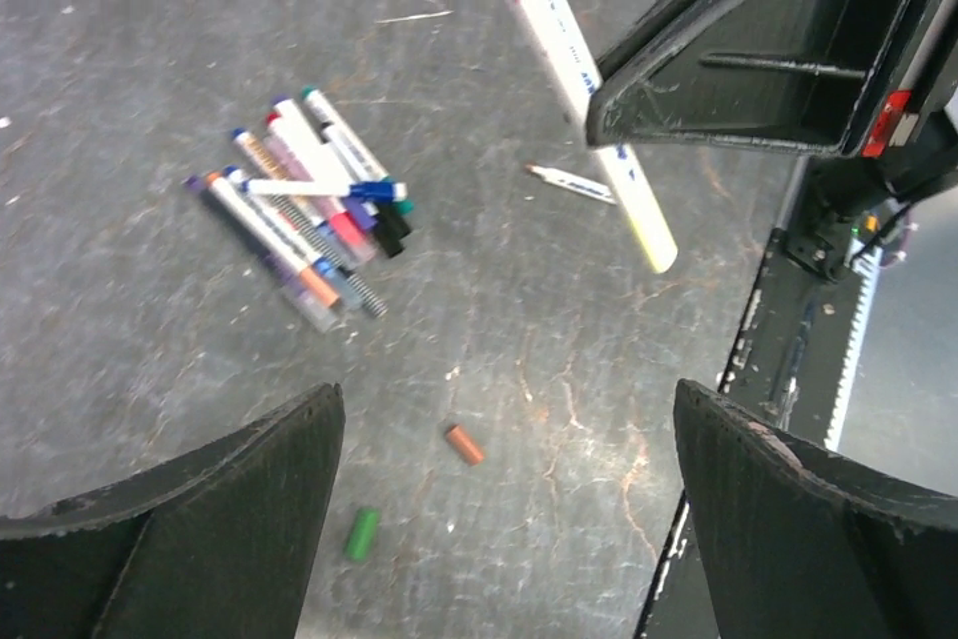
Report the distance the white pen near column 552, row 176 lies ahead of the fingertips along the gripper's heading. 12.9 in
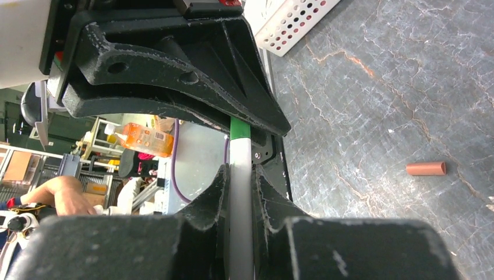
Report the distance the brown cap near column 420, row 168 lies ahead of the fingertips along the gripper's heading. 2.0 in
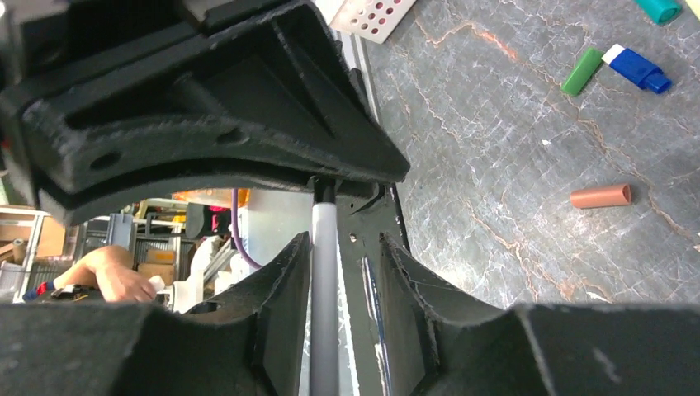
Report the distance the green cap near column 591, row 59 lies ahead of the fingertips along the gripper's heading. 5.5 in
